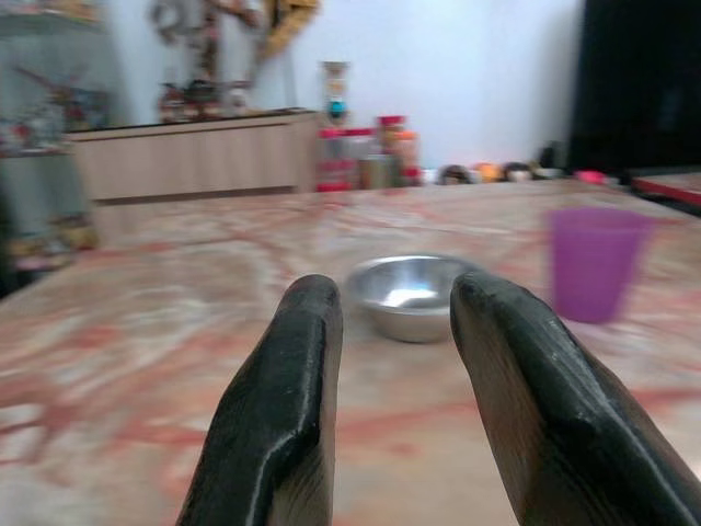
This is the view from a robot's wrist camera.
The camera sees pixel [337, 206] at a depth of 84.2 cm.
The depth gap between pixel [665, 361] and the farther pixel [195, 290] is 17.4 cm.
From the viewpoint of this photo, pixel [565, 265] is 35.4 cm away.
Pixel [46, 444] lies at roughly 26.4 cm from the camera.
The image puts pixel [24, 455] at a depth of 25.6 cm.
